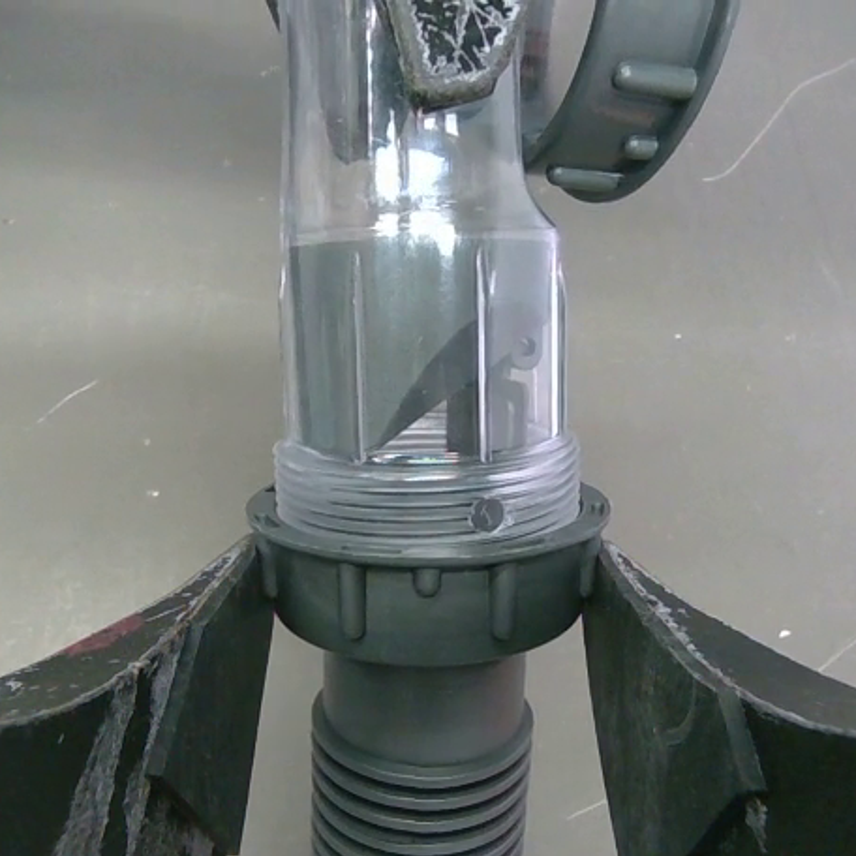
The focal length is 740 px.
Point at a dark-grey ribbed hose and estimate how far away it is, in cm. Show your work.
Location: (421, 749)
Endpoints: (315, 777), (527, 780)
Size in pixels = √((527 − 315)² + (780 − 777)²) = 212 px
Physical size ≈ 3.9 cm
Depth = focal length × physical size / size in pixels = 740 × 3.9 / 212 = 13.6 cm
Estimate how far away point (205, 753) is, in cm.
9.9
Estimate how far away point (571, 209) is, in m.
0.418
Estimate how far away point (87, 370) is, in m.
0.294
